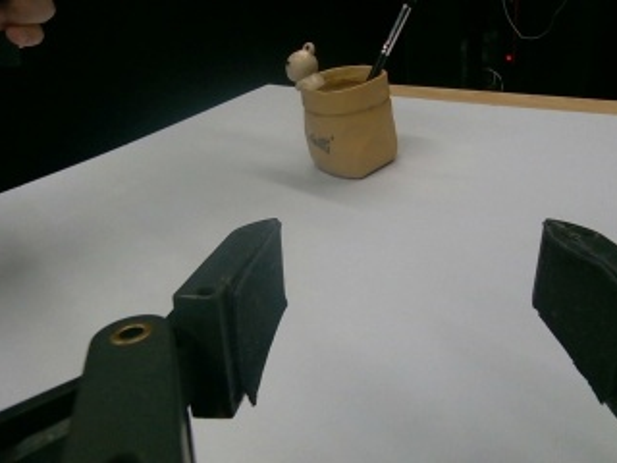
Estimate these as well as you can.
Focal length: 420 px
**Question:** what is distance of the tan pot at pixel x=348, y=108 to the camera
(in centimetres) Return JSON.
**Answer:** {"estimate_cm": 32.3}

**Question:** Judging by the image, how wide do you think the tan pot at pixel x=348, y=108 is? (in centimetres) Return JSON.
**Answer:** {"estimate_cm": 7.6}

